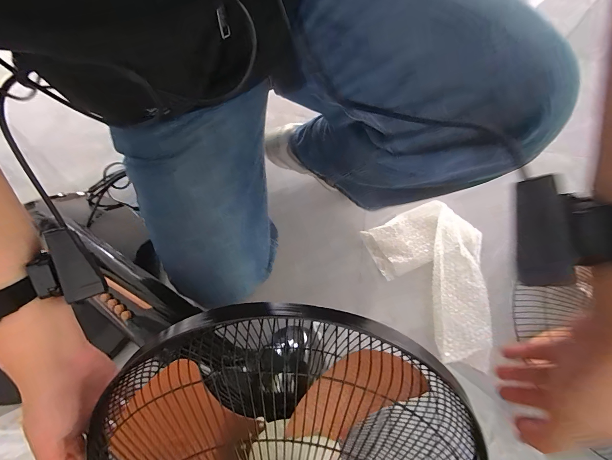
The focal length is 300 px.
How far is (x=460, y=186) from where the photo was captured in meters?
0.373

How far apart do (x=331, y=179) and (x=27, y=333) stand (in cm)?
44.2

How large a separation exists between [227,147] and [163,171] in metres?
0.089

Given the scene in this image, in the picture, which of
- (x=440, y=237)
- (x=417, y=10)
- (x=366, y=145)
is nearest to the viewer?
(x=417, y=10)

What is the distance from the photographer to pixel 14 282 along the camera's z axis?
25.8cm

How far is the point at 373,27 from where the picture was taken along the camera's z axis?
11.22 inches

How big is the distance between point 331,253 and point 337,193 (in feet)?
0.457

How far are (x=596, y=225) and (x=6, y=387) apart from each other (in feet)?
2.595

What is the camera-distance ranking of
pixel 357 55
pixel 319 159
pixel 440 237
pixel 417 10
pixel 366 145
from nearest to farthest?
1. pixel 417 10
2. pixel 357 55
3. pixel 366 145
4. pixel 319 159
5. pixel 440 237

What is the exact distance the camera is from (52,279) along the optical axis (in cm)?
26.8

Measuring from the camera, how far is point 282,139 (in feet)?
1.867

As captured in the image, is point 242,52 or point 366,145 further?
point 366,145

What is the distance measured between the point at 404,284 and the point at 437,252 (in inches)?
4.04

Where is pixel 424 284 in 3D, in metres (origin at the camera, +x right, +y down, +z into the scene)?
(0.241, 0.111, 0.608)

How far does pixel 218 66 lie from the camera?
323 mm

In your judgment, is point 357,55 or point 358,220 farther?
point 358,220

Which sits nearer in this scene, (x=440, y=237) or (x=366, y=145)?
(x=366, y=145)

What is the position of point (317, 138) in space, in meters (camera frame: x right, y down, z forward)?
(0.019, -0.152, 0.496)

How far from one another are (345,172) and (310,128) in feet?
0.316

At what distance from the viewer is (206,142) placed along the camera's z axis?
39.1 centimetres

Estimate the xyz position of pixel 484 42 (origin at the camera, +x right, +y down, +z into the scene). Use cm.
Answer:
(14.9, -15.7, 25.0)

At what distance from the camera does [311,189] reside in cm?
70.6

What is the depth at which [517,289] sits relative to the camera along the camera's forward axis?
1.887ft
